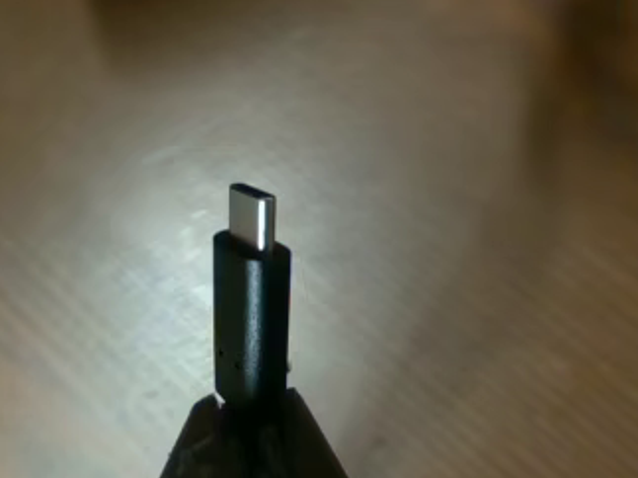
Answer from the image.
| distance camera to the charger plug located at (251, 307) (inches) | 3 |
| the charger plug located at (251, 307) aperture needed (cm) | 1 |
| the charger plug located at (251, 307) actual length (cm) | 3 |
